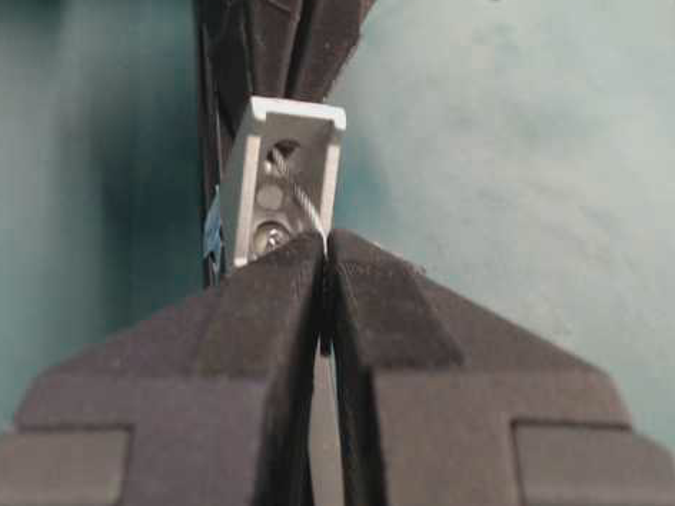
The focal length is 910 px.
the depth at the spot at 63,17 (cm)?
Roughly 25.7cm
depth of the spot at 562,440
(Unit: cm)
Roughly 6.3cm
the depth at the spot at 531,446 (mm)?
Roughly 62mm
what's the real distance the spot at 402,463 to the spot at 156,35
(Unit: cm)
Roughly 22.5cm
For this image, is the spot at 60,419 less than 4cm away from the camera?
No
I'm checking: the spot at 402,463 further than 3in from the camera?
No
